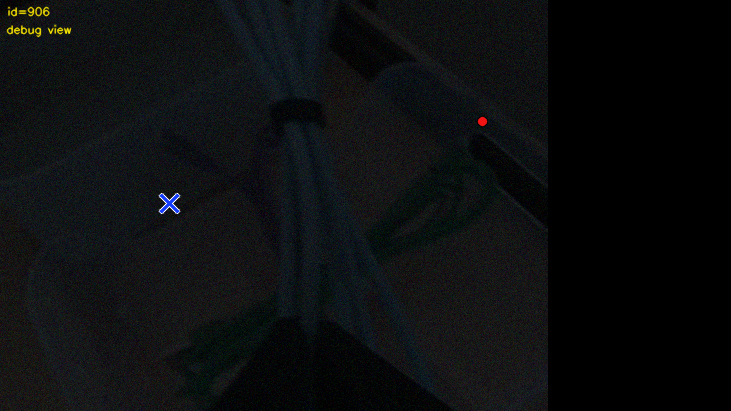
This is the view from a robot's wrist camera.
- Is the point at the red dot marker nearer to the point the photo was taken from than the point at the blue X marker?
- Yes
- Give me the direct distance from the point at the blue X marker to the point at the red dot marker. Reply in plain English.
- Roughly 0.157 meters.
